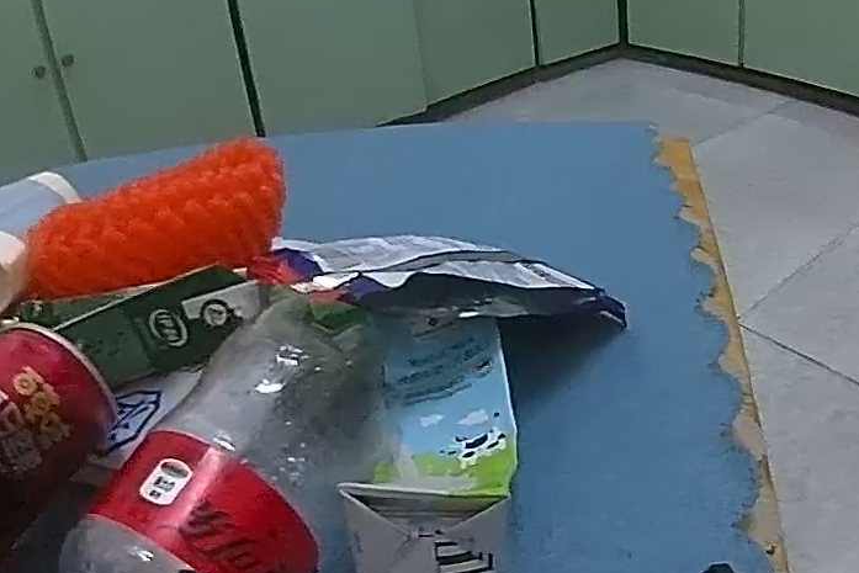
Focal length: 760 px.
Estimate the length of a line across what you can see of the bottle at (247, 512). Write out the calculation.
Real size ≈ 5.7 cm
Endpoints: (144, 441), (317, 561)
Apparent size = sqrt((317 - 144)^2 + (561 - 441)^2) = 211 px
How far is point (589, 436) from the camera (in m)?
0.256
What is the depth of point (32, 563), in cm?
23.8
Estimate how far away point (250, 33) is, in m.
1.605
